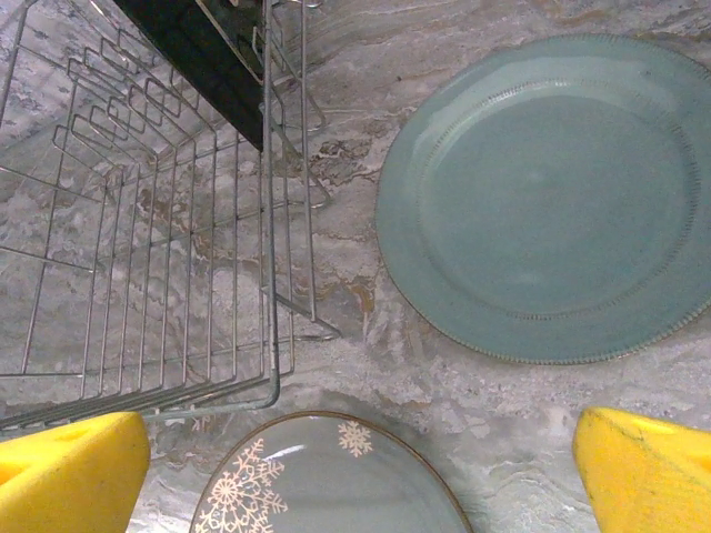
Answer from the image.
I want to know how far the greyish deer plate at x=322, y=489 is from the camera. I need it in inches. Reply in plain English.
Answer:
Measured from the camera, the greyish deer plate at x=322, y=489 is 11.4 inches away.
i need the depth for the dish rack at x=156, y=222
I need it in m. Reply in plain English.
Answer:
The distance between the lens and the dish rack at x=156, y=222 is 0.451 meters.
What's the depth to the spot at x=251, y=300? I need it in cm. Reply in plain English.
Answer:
The camera sees the spot at x=251, y=300 at a depth of 37.2 centimeters.
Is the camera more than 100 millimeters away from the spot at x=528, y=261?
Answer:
Yes.
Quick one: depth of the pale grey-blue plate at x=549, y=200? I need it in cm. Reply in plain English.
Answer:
The distance from the camera to the pale grey-blue plate at x=549, y=200 is 28.3 centimeters.
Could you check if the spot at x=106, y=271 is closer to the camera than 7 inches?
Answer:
No.
